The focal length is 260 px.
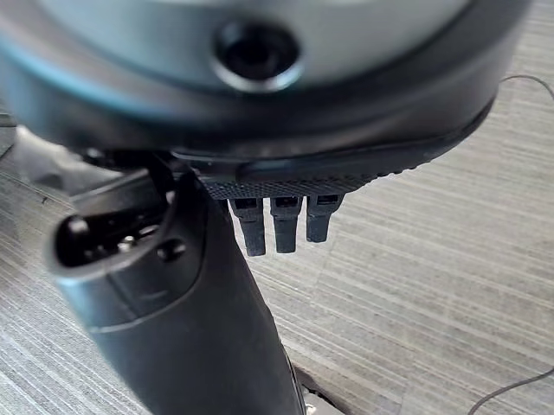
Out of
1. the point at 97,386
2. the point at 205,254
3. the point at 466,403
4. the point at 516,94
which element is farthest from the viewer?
the point at 516,94

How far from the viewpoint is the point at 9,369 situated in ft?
2.443

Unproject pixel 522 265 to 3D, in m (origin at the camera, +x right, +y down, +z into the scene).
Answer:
(0.575, 0.116, 0.607)

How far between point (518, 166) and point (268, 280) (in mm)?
741

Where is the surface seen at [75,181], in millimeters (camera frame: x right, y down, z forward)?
(-44, -8, 57)

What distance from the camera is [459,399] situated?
1.755ft

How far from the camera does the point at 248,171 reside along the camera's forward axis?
0.069 metres

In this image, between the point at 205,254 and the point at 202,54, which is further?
the point at 205,254

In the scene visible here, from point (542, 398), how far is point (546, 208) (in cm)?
43.4

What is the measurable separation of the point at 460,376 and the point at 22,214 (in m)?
1.407

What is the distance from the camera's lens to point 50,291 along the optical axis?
803mm

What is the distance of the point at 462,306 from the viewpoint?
0.589 meters

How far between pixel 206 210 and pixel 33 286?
1086 millimetres

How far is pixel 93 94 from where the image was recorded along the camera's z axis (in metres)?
0.047

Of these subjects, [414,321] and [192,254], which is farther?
[414,321]

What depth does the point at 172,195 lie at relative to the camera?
2.55 inches

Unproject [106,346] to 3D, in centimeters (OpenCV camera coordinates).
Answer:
(-4.1, 3.1, 6.2)

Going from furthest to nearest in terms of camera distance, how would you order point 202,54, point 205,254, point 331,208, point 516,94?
point 516,94, point 331,208, point 205,254, point 202,54

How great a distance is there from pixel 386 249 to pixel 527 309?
31.6 cm

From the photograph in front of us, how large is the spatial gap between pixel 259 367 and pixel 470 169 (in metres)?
0.853

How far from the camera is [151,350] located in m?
0.064

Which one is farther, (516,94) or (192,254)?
(516,94)

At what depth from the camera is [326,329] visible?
0.612 meters
